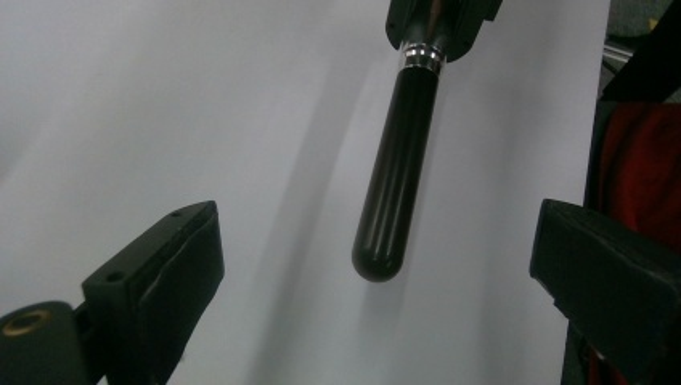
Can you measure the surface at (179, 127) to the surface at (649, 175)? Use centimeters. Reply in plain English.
A straight line from the surface at (179, 127) to the surface at (649, 175) would be 33.1 centimeters long.
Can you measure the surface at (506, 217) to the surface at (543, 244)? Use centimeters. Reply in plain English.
A straight line from the surface at (506, 217) to the surface at (543, 244) would be 9.7 centimeters long.
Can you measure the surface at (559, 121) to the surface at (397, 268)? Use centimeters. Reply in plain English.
A straight line from the surface at (559, 121) to the surface at (397, 268) would be 16.2 centimeters long.
